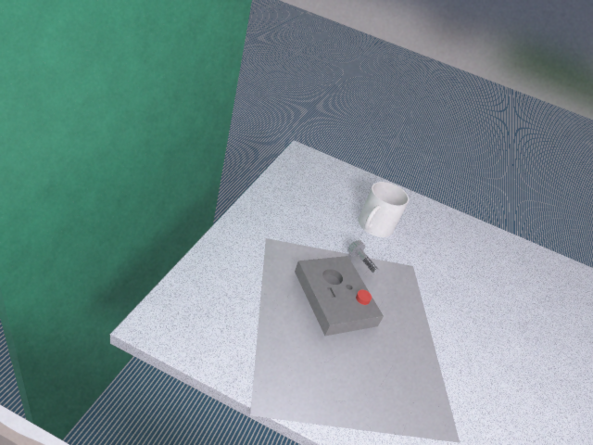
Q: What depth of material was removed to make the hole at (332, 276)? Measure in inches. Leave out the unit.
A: 0.6
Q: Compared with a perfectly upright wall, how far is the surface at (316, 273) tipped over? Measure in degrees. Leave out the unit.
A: 90
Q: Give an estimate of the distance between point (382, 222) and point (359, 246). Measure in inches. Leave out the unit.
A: 4.3
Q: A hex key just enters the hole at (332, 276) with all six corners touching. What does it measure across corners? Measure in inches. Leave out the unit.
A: 1.6
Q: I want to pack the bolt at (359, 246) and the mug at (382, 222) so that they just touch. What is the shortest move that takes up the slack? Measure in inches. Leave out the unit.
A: 1.9
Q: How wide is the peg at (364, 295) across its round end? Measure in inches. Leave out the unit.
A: 1.1
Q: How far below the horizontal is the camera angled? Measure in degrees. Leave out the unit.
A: 38
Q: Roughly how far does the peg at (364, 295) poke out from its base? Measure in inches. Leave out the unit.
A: 0.4
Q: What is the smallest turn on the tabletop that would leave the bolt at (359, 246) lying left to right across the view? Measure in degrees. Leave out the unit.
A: 58
